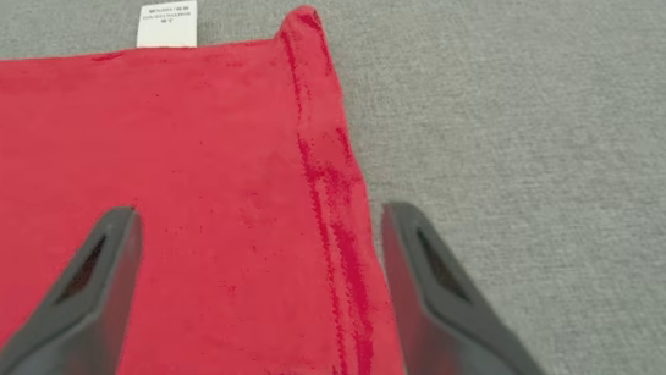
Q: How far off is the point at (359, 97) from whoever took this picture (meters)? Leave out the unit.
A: 0.25
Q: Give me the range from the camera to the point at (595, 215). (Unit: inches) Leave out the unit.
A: 8
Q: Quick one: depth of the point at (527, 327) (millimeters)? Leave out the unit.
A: 178
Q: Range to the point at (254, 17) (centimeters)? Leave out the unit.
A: 29
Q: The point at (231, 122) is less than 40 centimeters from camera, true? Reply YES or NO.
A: YES
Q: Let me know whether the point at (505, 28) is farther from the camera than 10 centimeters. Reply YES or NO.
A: YES
